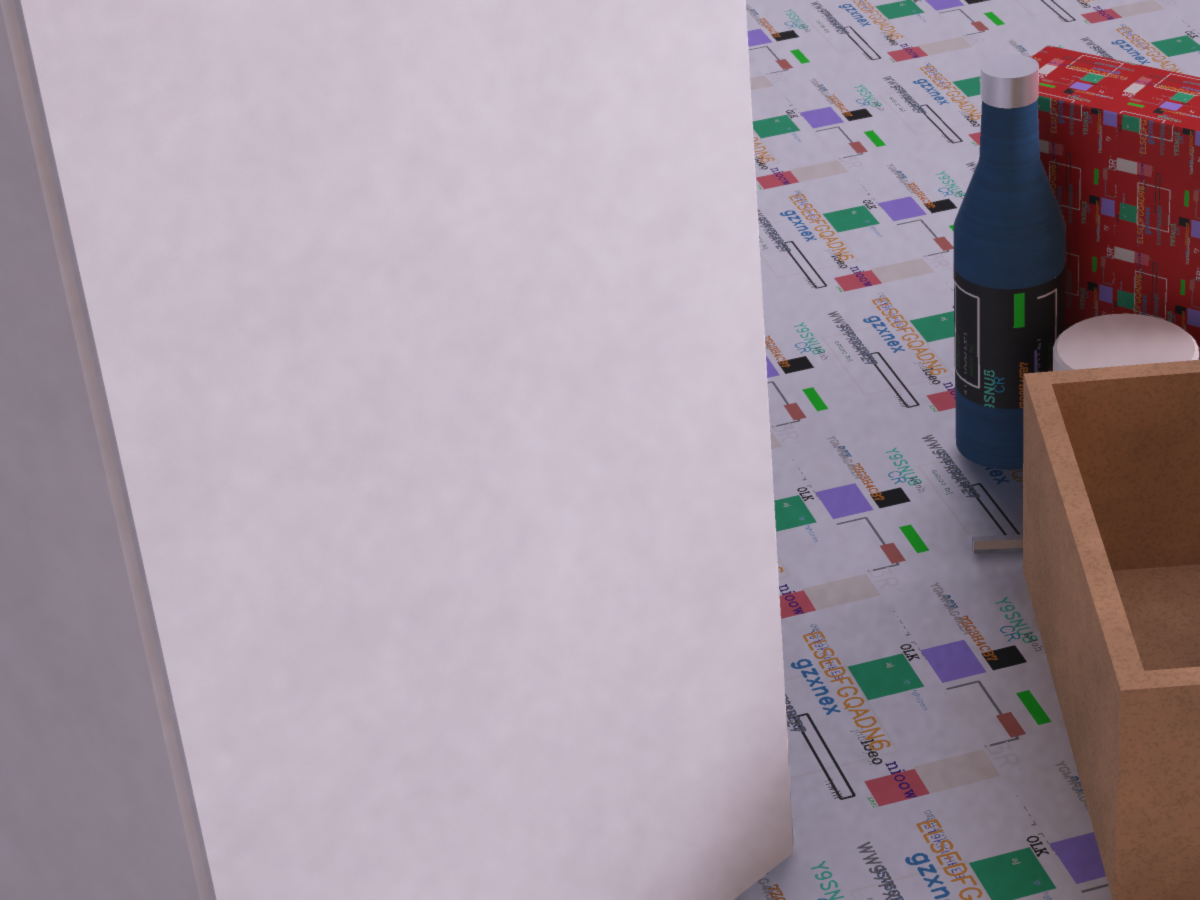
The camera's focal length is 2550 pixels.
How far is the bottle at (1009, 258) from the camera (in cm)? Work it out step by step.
Actual span: about 23.6 cm
Edges: (1009, 54), (1009, 469)
Span in pixels = 469 - 54 = 415 px
Depth = focal length * actual span / span in pixels = 2550 * 23.6 / 415 = 145.0 cm
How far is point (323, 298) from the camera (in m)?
0.847
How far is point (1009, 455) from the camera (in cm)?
142.3
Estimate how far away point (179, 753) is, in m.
0.873
